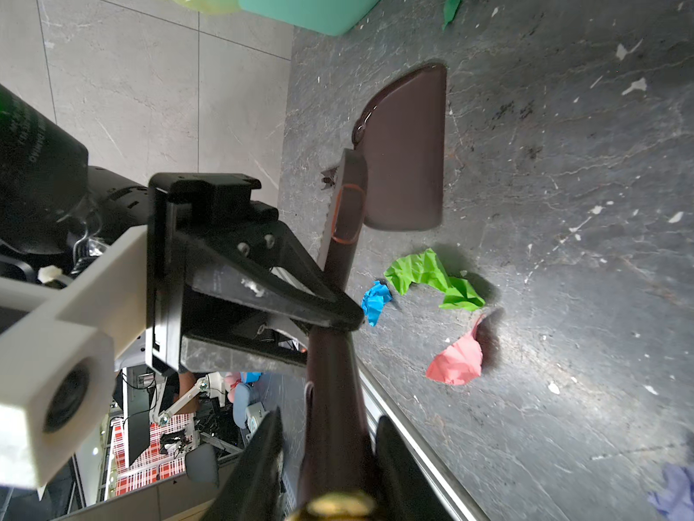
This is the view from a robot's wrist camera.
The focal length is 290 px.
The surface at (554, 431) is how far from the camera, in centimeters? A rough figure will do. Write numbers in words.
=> twenty-four centimetres
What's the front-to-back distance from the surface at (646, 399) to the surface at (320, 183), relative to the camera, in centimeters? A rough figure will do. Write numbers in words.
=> thirty-four centimetres
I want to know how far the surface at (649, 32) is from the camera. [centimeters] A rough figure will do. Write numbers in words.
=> nineteen centimetres
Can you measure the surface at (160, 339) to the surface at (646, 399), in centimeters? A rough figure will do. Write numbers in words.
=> twenty-nine centimetres
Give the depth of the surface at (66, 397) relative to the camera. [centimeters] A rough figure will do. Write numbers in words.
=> eight centimetres
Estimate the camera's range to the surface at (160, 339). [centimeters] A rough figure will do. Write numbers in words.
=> fourteen centimetres
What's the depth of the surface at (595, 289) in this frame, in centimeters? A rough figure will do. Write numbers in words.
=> twenty-two centimetres
